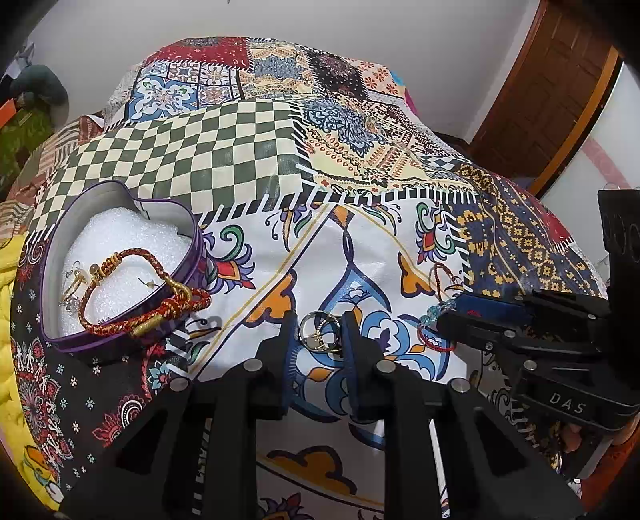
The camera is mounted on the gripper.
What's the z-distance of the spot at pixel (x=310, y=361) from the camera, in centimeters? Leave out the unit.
10.9
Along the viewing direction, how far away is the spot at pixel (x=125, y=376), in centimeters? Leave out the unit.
8.2
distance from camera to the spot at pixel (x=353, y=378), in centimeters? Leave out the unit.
7.6
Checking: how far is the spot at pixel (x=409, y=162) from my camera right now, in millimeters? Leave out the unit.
202
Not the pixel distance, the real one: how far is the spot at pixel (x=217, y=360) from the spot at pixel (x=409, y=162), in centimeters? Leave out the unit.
21.2
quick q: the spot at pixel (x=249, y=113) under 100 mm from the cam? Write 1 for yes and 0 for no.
0
